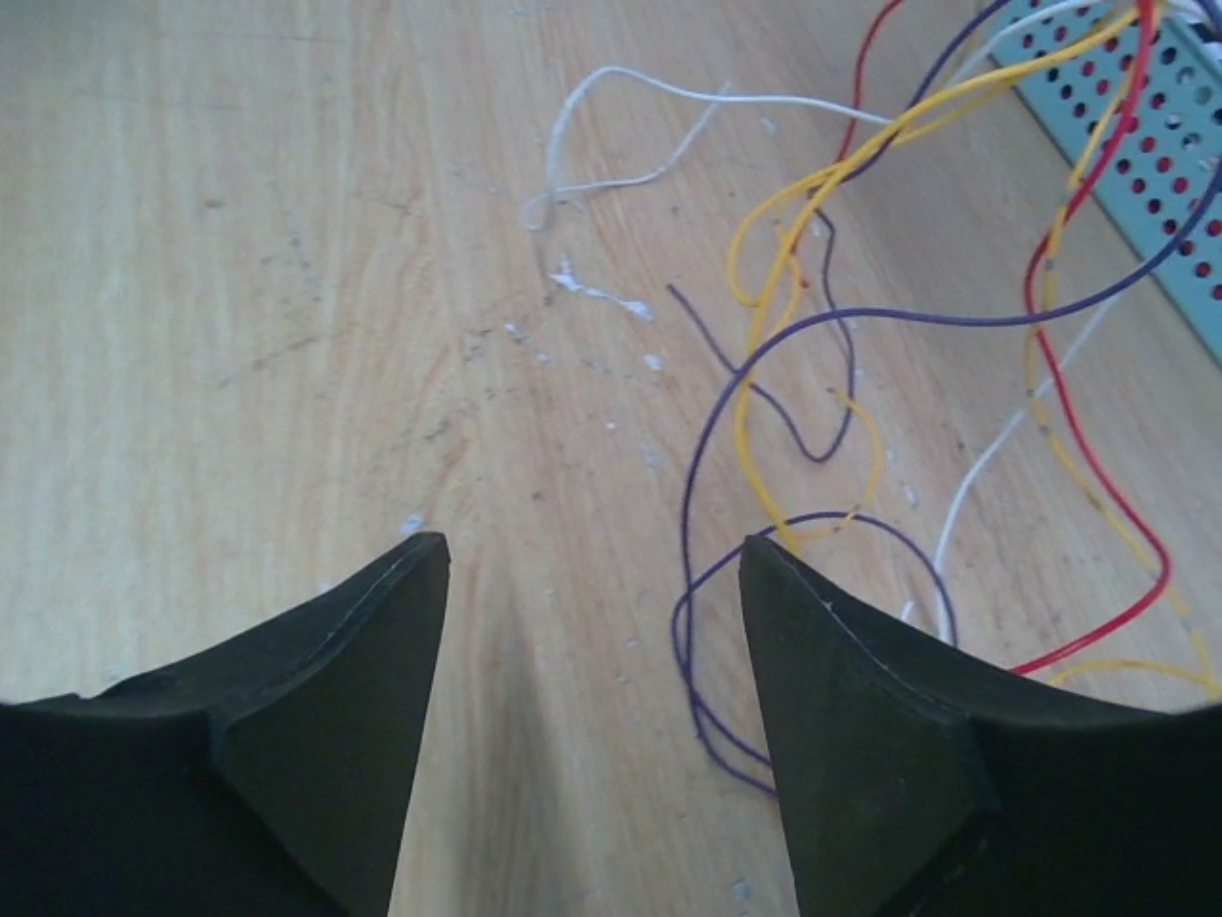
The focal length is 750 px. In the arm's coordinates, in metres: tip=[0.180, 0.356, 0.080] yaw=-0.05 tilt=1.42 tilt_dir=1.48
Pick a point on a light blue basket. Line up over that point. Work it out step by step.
Light blue basket: at (1165, 163)
Going straight down, the gripper lands at: (517, 655)
Error right in the picture ≈ 0.329 m
Error up in the picture ≈ 0.289 m
Picture right, in the arm's axes = (cos(yaw), sin(yaw)) = (cos(-0.05), sin(-0.05)) = (0.999, -0.050)
Picture up, in the arm's axes = (-sin(yaw), cos(yaw)) = (0.050, 0.999)
Move = error right · picture right + error up · picture up = 0.329 · (0.999, -0.050) + 0.289 · (0.050, 0.999) = (0.343, 0.272) m
New position = tip + move = (0.180, 0.356) + (0.343, 0.272) = (0.523, 0.628) m
Distance to move = √(0.343² + 0.272²) = 0.438 m
Lined up before moving (within 0.02 m)? 0.438 ≥ 0.02, so no
